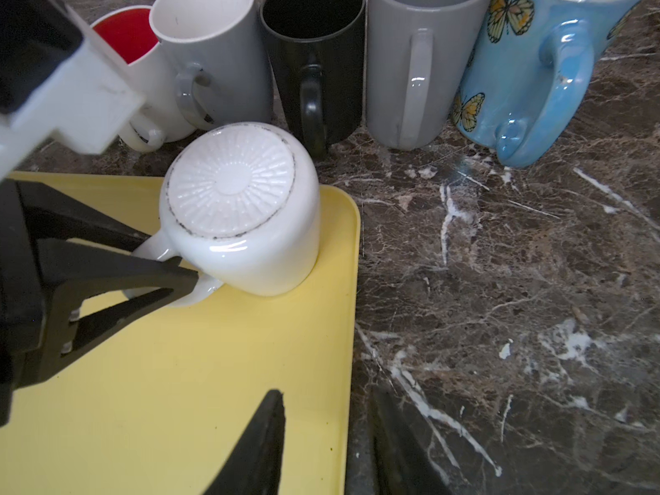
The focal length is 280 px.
Scrolling through this picture from its upper end, which of the white mug at (239, 210) or the big grey mug at (422, 30) do you come across first?
The big grey mug
Would pushing the blue mug at (544, 39) to the left, as seen from the camera, move it toward the big grey mug at (422, 30)?
Yes
To drag the black mug at (322, 40) away from the blue mug at (544, 39), should I pull it rightward in the picture?
No
Suppose an object were set at the exact midpoint of the black mug at (322, 40) and the big grey mug at (422, 30). Would it show up left of the black mug at (322, 40) in the image?
No
Suppose the white mug at (239, 210) was the goal and the gripper had been traveling to the right as the camera sees it. Has it overshot or stopped short?
Overshot
